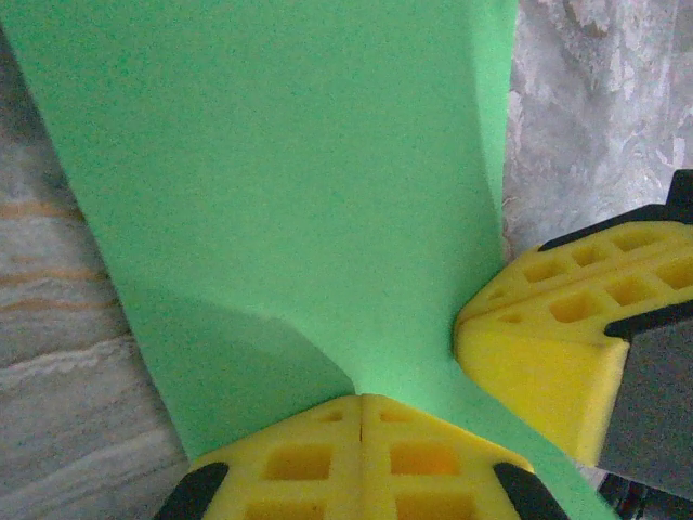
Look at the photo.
1. Please tell me the depth of point (63, 204) as seen from the camera. Use m.
0.050 meters
2. So how far away from us is the paper located at (282, 163) in this picture? Use m.
0.069 meters
3. Please compare point (423, 152) and point (130, 438) and say which is nearer to the camera.
point (130, 438)
